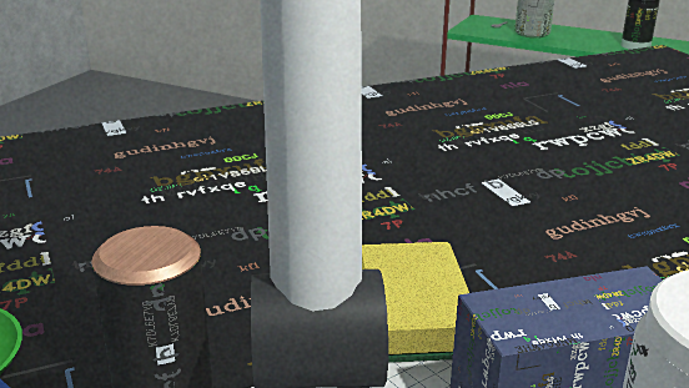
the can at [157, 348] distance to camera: 15.7in.
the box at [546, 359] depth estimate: 16.9in.
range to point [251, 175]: 31.4in.
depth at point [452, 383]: 19.6in.
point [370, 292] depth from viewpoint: 14.8in.
